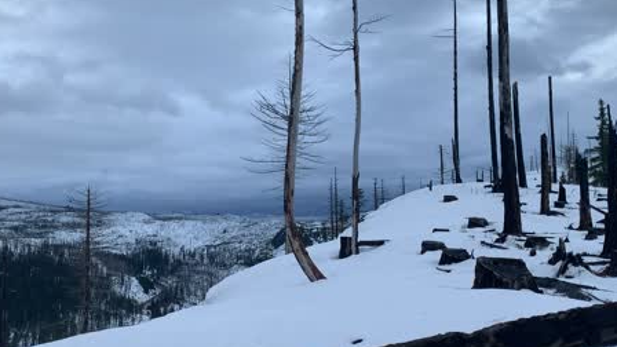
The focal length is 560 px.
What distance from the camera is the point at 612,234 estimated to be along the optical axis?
12833mm

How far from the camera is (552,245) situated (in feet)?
50.3

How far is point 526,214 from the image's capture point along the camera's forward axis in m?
23.5

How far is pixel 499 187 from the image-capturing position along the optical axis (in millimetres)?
32600

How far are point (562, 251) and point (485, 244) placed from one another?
12.6ft

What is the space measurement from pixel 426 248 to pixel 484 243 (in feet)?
7.22

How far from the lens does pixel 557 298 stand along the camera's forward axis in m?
7.80

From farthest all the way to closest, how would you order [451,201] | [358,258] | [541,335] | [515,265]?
[451,201] → [358,258] → [515,265] → [541,335]

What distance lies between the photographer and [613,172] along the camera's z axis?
1389cm

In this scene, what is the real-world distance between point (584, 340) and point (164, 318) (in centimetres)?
706

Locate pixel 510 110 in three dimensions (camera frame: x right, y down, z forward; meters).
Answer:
(6.35, -1.97, 17.26)

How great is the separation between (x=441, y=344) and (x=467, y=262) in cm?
863

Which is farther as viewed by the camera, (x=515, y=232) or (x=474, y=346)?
(x=515, y=232)

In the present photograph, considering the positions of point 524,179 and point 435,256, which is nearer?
point 435,256

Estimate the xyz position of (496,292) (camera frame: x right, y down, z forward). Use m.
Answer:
(2.70, 1.71, 7.79)

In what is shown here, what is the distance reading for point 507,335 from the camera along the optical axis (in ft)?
15.5

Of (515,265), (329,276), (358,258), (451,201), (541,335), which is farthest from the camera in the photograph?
(451,201)

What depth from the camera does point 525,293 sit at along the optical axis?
7.88m

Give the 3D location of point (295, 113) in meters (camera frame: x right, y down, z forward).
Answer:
(-0.29, -1.38, 12.97)

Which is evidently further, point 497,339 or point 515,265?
point 515,265

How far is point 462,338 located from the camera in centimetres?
491

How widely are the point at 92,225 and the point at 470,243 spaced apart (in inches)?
816

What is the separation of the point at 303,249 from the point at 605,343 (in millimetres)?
9488
